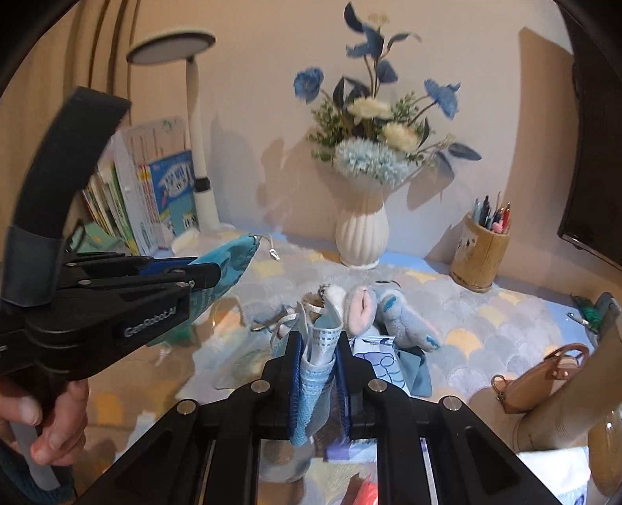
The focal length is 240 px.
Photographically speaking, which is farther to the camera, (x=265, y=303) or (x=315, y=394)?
(x=265, y=303)

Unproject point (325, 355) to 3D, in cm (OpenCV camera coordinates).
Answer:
(0.7, 4.5, 10.1)

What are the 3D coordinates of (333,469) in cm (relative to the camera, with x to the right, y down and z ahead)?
(1.9, 18.7, 14.7)

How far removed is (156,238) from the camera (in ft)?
1.59

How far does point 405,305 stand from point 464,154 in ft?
0.93

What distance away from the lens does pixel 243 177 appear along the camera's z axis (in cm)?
51.2

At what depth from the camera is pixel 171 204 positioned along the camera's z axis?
483 millimetres

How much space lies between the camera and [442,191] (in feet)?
1.28

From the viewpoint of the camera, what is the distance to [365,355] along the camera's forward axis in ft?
0.61

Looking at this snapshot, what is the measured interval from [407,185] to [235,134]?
1.200ft

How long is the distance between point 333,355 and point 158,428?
0.08 metres

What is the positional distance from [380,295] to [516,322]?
0.27 metres

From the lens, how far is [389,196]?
1.419 feet

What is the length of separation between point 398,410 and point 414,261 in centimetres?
43.5

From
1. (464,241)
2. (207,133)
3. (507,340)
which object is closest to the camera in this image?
(507,340)

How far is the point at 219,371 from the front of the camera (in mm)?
237

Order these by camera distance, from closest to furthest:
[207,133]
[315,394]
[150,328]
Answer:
[150,328], [315,394], [207,133]

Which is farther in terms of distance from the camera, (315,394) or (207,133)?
(207,133)

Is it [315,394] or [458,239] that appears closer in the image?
[315,394]

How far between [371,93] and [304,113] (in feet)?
0.46

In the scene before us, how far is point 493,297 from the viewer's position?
33.5cm

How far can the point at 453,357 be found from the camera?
24.5 centimetres

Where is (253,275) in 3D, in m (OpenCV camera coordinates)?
(-0.096, 0.037, 0.398)
